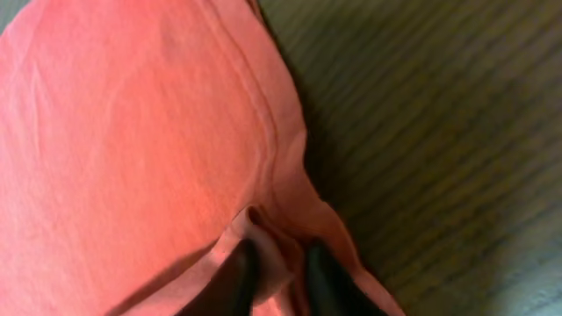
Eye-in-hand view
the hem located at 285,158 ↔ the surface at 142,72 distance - 8.6 cm.
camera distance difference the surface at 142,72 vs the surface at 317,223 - 3.9 cm.
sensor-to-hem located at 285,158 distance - 10.1 cm.
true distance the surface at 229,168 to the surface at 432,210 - 7.3 cm.
